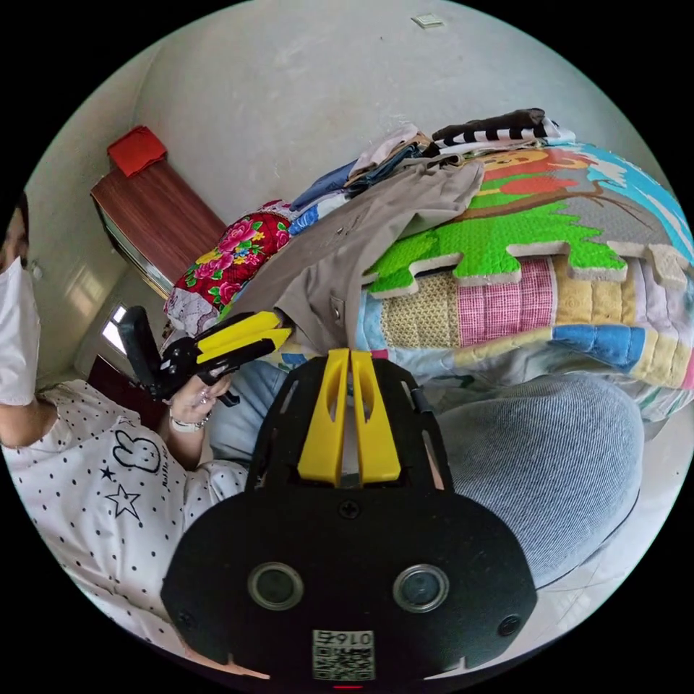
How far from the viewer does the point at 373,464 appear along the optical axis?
61 millimetres

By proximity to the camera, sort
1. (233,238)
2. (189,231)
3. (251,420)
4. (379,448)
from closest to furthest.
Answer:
(379,448), (251,420), (233,238), (189,231)

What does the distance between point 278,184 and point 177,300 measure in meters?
1.08

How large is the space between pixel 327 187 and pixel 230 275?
2.218 feet

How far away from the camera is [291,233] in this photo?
1.04 metres

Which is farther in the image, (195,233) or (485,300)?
(195,233)

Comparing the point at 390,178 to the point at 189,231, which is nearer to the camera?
the point at 390,178

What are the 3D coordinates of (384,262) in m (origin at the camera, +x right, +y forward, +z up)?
(0.043, 0.219, 0.103)

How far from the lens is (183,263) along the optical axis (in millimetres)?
1381

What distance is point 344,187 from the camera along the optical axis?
2.589ft

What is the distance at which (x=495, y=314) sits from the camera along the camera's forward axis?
15.6 centimetres

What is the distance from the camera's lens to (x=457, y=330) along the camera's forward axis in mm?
187

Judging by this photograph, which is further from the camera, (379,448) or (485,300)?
(485,300)

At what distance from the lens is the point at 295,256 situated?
623 mm

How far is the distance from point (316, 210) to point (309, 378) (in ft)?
3.60

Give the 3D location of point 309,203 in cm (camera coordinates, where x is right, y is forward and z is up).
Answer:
(-20.2, 91.7, 79.3)

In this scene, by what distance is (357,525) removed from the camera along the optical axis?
0.134 feet

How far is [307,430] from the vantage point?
7.1 centimetres

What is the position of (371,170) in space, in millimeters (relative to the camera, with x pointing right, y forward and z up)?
(100, 617, 713)

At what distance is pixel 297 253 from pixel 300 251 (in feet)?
0.08

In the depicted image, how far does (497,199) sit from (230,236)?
5.030 ft

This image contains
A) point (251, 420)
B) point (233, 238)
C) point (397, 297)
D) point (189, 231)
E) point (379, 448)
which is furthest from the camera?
point (189, 231)

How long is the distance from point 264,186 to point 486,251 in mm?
1755
